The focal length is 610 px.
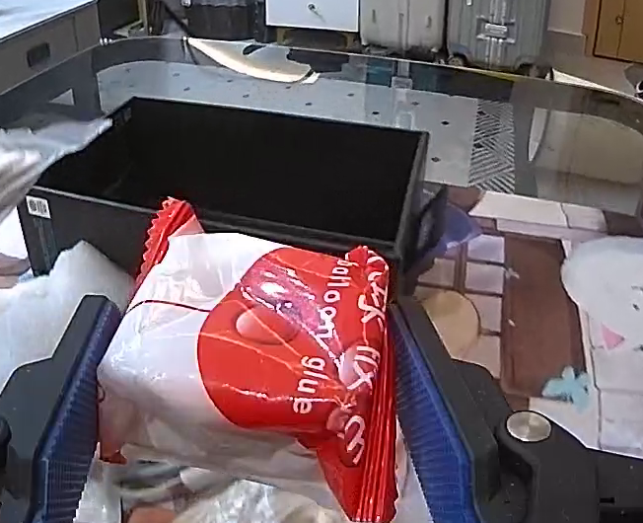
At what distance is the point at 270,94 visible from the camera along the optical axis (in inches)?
22.43

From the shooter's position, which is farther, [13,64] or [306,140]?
[13,64]

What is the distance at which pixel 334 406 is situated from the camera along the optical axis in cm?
9.3

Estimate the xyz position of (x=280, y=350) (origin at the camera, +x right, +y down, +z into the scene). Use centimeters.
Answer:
(-0.7, 1.5, 10.2)

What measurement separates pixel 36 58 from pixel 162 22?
1.292 meters

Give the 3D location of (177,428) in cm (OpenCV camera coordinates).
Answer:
(-2.4, 2.9, 9.9)

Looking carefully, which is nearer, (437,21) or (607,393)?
(607,393)

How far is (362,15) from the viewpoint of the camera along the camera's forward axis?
76.28 inches

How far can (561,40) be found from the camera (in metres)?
2.218

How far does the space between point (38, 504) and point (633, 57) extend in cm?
263.4

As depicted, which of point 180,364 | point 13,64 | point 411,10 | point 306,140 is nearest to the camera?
point 180,364

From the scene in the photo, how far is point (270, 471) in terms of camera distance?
101mm

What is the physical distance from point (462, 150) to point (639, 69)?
2.085 meters

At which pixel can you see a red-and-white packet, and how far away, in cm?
(270, 356), 10.1 cm

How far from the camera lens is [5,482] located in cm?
7.2

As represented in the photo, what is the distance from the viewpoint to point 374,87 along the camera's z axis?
59.0 cm

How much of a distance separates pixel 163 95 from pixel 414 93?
25.1 cm

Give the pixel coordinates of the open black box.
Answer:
[251, 170]

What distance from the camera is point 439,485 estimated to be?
86 millimetres
